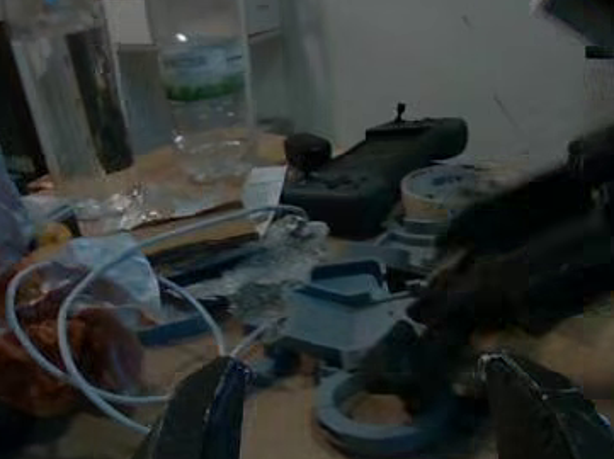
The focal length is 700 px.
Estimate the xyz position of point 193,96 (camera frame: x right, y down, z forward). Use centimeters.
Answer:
(-9.9, -11.5, 61.6)

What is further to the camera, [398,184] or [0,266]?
[398,184]

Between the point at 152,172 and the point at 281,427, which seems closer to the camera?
the point at 281,427

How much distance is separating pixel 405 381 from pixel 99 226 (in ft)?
1.053

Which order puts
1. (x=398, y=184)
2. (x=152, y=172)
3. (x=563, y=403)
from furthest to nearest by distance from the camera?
(x=152, y=172) > (x=398, y=184) > (x=563, y=403)

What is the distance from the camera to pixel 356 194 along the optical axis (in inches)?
19.77

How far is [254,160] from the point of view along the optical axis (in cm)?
67.9

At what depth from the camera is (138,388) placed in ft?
1.143

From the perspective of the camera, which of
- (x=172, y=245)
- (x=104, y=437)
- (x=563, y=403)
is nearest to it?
(x=563, y=403)

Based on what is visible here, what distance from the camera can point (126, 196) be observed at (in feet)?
2.047

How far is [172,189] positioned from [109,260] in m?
0.296

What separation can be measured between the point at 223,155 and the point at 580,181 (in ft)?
1.344

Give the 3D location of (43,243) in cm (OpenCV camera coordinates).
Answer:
(-14.6, 0.8, 38.5)

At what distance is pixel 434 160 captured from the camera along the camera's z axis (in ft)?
1.963

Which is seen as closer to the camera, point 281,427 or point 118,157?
point 281,427

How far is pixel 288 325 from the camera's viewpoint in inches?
14.63

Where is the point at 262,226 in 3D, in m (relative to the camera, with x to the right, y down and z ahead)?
(-0.029, -0.001, 0.454)

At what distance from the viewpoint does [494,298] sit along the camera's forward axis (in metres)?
0.288

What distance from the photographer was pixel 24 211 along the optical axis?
0.373m

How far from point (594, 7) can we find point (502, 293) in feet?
0.368

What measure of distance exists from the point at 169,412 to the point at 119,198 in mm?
552

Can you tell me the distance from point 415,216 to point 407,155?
89 mm

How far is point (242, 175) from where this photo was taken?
0.668 meters
